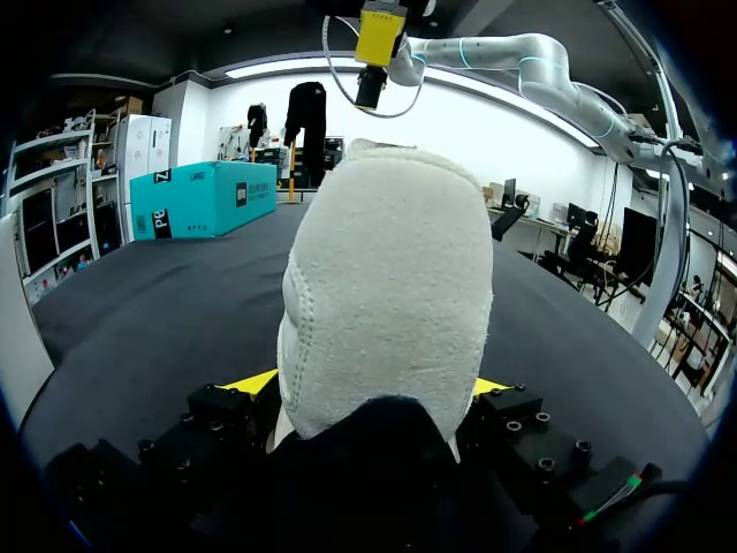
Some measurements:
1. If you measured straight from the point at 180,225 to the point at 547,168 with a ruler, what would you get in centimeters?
457 cm
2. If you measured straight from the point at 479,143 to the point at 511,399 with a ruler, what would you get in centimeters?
374 cm
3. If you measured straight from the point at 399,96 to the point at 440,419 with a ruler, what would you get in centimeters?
360 cm
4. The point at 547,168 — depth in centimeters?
287 cm
